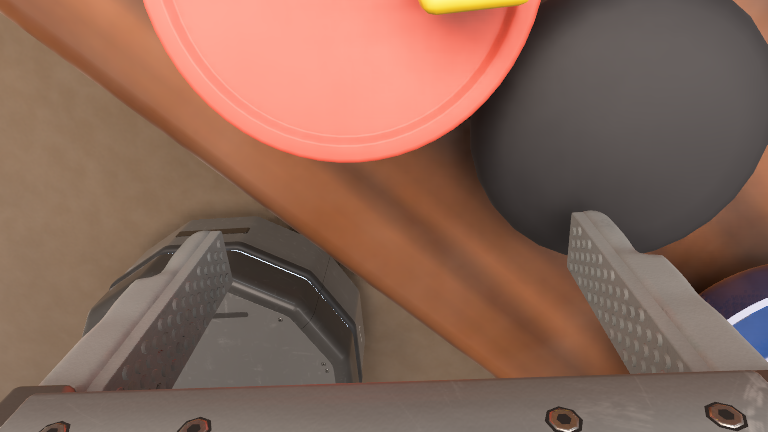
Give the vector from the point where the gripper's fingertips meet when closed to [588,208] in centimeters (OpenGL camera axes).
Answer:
(6.5, 1.3, -0.4)

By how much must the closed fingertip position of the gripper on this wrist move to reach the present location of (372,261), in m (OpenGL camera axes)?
(-0.009, -0.010, -0.067)

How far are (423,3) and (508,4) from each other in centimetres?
1.6

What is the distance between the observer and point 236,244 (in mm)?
890

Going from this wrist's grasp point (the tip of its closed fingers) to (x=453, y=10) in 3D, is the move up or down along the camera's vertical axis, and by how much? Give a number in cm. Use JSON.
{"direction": "up", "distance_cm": 5.0}

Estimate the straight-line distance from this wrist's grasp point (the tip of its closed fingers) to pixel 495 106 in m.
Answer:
0.056

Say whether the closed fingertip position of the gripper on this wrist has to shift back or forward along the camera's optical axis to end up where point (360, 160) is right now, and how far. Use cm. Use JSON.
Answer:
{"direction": "back", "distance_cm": 3.2}

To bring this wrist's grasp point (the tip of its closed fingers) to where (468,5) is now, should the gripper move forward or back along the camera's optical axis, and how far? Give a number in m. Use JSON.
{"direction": "back", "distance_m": 0.068}

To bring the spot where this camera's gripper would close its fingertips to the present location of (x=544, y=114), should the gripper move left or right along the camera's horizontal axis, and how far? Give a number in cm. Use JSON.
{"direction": "right", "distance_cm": 4.6}

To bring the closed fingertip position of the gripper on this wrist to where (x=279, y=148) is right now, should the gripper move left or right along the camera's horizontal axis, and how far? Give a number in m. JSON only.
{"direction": "left", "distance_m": 0.031}

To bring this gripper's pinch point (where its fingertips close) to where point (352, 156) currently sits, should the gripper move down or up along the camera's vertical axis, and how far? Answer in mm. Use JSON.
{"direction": "up", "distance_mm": 26}

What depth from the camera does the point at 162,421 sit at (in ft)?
0.235

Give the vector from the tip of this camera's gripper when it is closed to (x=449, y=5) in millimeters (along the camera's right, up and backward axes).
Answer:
(9, 50, 69)

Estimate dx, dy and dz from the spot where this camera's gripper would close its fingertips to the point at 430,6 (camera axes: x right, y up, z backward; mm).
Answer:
(5, 50, 68)

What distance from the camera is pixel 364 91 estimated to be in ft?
0.413

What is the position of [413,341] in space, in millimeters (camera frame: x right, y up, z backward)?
(69, -293, -1167)

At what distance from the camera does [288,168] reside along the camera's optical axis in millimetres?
213

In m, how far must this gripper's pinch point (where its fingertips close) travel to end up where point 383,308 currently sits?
0.988
